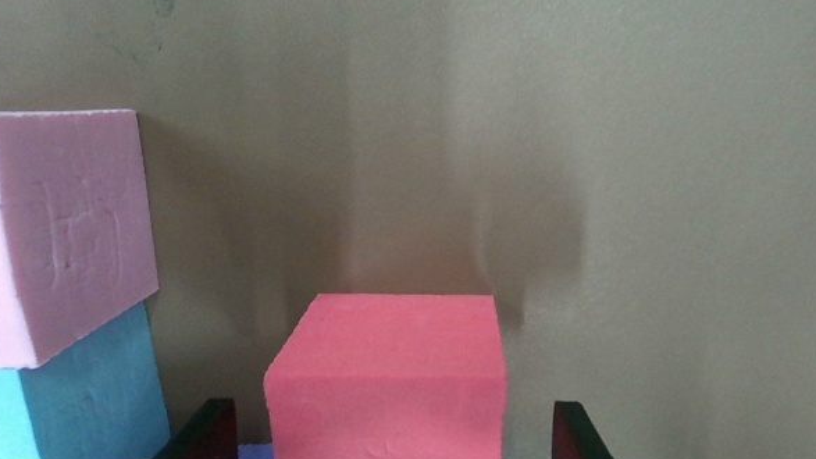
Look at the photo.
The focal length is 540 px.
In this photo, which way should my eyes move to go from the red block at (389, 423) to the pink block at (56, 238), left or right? left
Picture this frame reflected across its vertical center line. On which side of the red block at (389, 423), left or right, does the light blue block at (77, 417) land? right
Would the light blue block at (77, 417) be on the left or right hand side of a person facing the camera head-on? right
